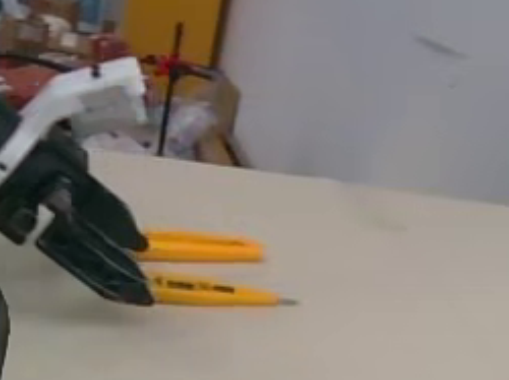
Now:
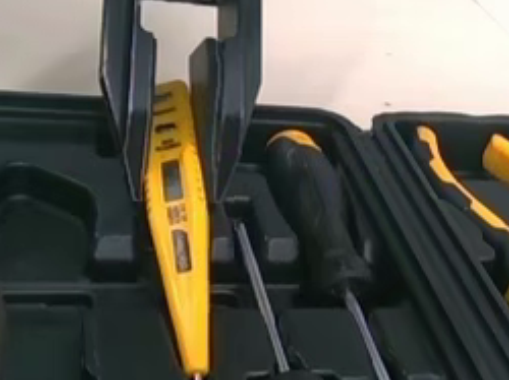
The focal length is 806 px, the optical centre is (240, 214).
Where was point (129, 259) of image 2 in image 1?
out of view
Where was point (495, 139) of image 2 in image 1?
out of view
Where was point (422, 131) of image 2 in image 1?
out of view
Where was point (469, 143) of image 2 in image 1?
out of view
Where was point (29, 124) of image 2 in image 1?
out of view
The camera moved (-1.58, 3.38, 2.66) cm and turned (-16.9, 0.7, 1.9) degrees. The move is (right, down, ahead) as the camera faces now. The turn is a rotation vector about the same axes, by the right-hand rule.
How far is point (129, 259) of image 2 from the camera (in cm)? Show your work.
In image 1: out of view, so can't triangulate
Estimated depth ~ 24.3 cm
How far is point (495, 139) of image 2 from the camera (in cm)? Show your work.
In image 1: out of view, so can't triangulate
Estimated depth ~ 32.5 cm
